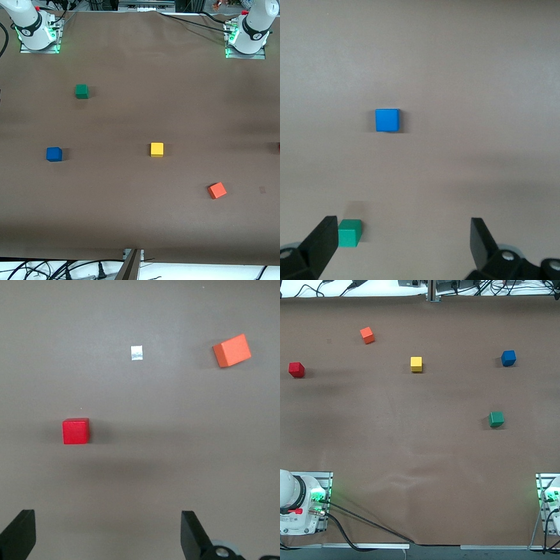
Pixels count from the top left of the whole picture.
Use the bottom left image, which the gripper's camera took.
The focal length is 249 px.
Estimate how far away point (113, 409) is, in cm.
55.7
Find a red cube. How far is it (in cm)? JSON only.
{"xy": [76, 431], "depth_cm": 51.3}
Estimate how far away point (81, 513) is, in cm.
59.9
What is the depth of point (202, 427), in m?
0.564
